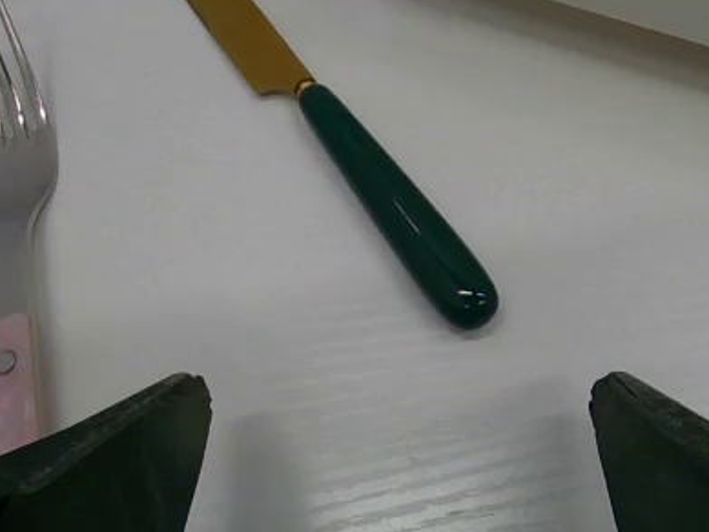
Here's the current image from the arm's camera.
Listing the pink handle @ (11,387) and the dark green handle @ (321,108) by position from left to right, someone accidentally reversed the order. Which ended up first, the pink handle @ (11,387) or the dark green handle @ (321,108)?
the dark green handle
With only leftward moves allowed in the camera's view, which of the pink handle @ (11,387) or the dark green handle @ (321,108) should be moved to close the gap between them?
the dark green handle
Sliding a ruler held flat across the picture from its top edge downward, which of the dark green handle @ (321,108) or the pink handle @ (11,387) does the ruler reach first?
the dark green handle
